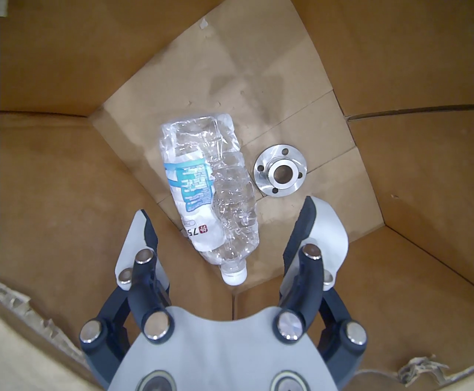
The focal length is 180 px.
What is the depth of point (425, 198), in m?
0.137
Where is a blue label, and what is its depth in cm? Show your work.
Location: (194, 183)
Endpoints: (184, 162), (197, 207)
Apparent size = √((197 - 184)² + (207 - 162)²) = 47 px
Actual size ≈ 4.2 cm
Distance from the camera = focal length × actual size / apparent size = 180 × 4.2 / 47 = 16.1 cm
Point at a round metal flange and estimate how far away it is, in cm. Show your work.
Location: (280, 169)
Endpoints: (253, 170), (306, 170)
Apparent size = 306 - 253 = 53 px
Actual size ≈ 5.7 cm
Distance from the camera = focal length × actual size / apparent size = 180 × 5.7 / 53 = 19.4 cm
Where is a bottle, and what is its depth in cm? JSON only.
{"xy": [203, 159], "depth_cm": 15.0}
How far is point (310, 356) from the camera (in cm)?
5.1
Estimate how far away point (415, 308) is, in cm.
13.6
